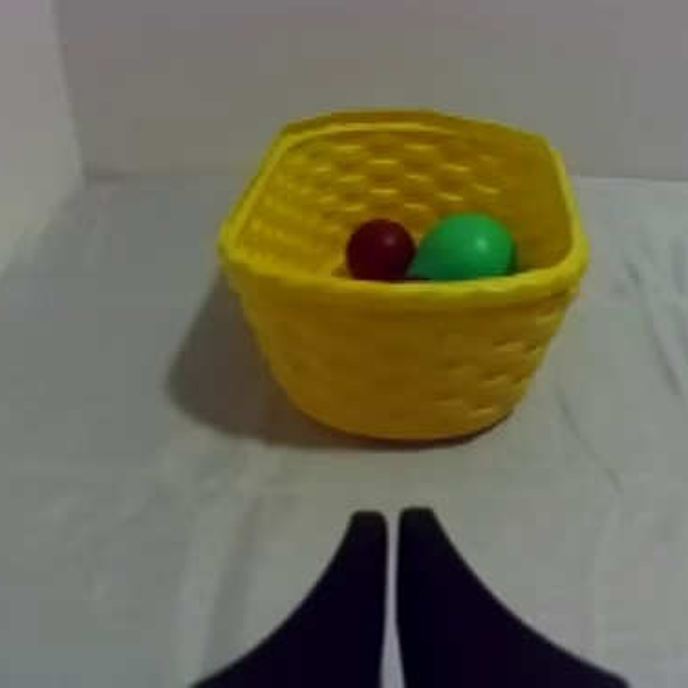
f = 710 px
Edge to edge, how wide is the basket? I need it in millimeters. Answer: 168 millimeters
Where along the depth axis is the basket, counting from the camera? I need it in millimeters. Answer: 335 millimeters
